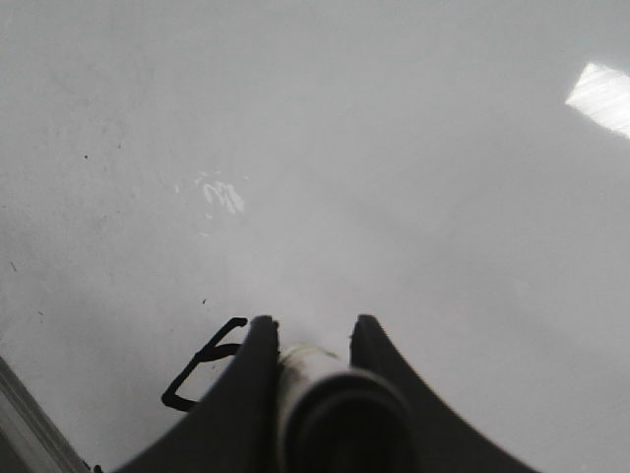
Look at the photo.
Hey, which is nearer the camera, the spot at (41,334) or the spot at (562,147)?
spot at (562,147)
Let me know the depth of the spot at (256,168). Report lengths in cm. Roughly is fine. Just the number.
19
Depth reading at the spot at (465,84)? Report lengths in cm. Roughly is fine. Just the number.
17
